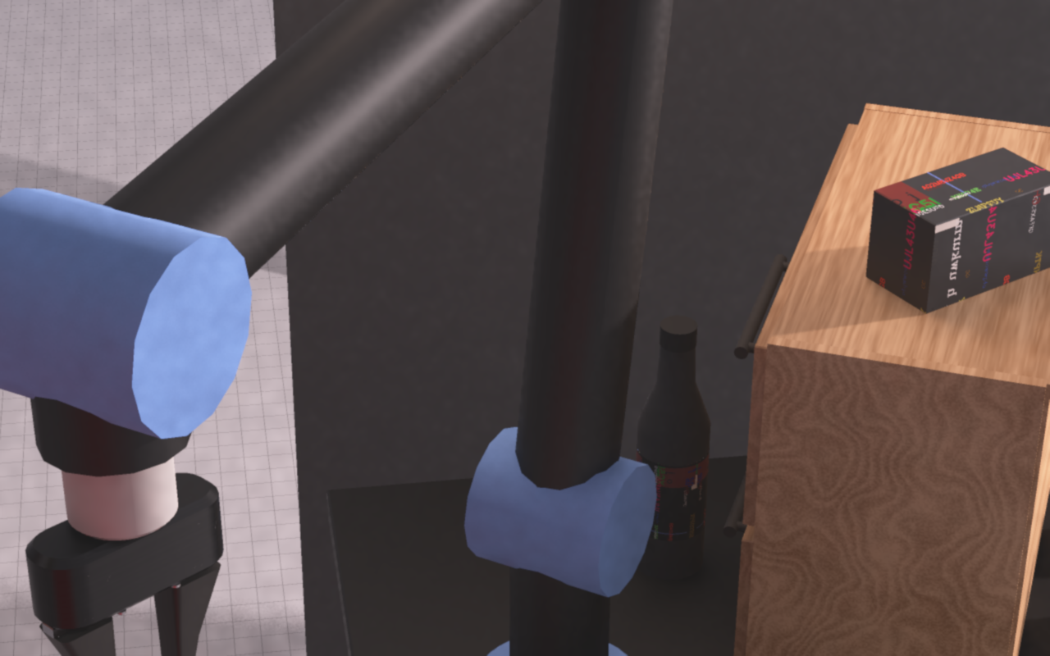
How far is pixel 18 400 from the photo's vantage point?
11.389 feet

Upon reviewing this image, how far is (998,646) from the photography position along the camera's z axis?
168.4cm

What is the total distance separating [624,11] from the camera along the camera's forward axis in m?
1.535

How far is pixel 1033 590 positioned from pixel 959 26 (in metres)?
0.630

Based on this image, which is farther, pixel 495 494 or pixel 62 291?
pixel 495 494

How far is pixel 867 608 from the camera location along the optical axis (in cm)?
170.2

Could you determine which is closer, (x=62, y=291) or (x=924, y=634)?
(x=62, y=291)

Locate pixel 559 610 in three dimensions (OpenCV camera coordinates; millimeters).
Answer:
(25, 207, 1704)

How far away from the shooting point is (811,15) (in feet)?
7.460

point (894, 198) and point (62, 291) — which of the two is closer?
point (62, 291)

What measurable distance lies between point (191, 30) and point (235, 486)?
64.13 inches

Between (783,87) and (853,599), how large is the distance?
748 millimetres

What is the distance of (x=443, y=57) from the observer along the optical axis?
1.291 m

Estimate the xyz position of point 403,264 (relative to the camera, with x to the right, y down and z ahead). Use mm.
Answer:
(-123, -64, 2342)

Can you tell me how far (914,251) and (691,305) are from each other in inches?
30.86

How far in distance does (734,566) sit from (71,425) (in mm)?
960

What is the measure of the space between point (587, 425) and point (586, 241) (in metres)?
0.137

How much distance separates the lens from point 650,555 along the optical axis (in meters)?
1.948

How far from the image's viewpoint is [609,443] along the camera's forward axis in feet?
5.437

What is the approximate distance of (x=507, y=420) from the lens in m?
2.457

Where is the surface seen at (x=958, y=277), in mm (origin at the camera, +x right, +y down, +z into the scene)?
(308, -36, 1656)
